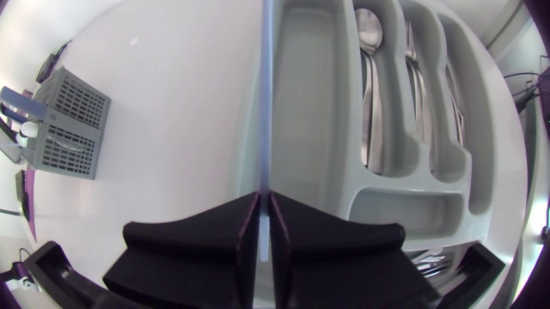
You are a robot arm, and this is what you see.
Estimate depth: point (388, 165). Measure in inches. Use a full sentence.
Point (388, 165) appears at a camera distance of 6.4 inches.
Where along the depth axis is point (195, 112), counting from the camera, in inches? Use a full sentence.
Point (195, 112) sits 8.2 inches from the camera.
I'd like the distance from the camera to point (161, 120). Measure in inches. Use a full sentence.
The scene depth at point (161, 120) is 8.5 inches.
